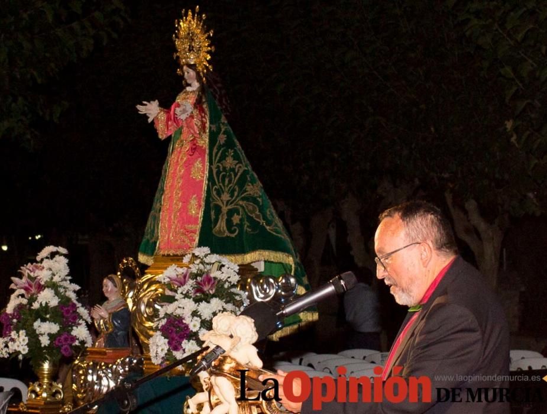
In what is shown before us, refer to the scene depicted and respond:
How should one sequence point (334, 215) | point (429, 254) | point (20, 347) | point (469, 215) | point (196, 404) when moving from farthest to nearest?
point (334, 215) → point (469, 215) → point (20, 347) → point (196, 404) → point (429, 254)

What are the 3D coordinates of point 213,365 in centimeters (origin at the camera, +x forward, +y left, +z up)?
(395, 25, -67)

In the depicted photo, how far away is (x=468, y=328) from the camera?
3320mm

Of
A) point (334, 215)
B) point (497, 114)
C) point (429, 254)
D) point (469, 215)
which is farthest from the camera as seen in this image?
point (334, 215)

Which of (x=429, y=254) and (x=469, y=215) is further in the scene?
(x=469, y=215)

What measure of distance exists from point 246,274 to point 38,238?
26.4 m

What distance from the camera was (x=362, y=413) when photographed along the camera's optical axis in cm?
339

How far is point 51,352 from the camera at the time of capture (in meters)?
8.04

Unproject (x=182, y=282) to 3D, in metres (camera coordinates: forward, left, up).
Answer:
(7.04, 0.68, -0.57)

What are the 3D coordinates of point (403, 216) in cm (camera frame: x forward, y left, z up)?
(365, -50, -4)

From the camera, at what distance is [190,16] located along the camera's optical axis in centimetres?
859

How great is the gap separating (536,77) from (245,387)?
514 cm

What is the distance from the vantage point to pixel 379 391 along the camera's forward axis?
11.1 ft

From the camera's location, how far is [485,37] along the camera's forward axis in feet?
27.7

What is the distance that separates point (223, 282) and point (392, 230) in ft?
11.4

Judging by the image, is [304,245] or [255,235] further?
[304,245]

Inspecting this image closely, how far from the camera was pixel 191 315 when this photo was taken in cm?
681

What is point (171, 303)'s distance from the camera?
7270 millimetres

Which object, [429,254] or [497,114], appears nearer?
[429,254]

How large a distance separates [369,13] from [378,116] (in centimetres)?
156

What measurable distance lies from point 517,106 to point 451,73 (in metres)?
4.31

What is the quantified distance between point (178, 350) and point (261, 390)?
10.1 ft

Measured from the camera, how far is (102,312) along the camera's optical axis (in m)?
8.06
